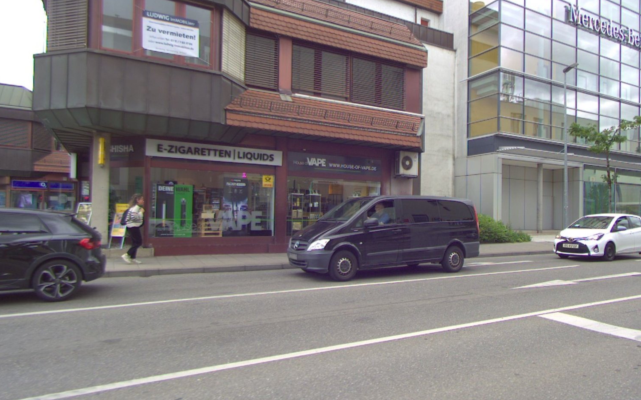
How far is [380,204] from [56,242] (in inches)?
254

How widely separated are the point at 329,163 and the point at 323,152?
409 mm

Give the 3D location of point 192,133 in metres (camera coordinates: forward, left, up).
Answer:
(12.03, 3.54, 1.78)

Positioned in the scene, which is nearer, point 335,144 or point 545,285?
point 545,285

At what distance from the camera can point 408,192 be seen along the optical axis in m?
16.2

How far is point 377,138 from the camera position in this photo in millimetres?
14357

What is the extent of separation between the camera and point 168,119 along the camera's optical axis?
37.5ft

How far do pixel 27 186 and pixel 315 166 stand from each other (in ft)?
80.5

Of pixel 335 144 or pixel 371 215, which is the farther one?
pixel 335 144

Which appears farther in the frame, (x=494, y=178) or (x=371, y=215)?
(x=494, y=178)

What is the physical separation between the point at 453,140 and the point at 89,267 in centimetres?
2186

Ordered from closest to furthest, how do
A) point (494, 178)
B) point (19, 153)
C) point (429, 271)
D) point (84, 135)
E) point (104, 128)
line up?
point (429, 271) < point (104, 128) < point (84, 135) < point (494, 178) < point (19, 153)

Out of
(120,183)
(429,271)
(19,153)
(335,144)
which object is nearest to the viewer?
(429,271)

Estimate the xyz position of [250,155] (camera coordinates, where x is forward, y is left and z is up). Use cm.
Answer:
(1334, 216, 133)

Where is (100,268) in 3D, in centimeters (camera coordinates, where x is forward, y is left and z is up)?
(728, 365, -111)

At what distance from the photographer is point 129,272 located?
962 cm

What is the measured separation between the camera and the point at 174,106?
11.4 meters

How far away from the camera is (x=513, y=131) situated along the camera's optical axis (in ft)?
74.6

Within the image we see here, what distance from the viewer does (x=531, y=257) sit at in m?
13.3

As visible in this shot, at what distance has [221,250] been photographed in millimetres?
13135

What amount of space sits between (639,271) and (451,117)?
54.4 feet

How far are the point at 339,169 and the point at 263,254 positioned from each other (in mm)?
4139

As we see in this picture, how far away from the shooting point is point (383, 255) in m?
9.49
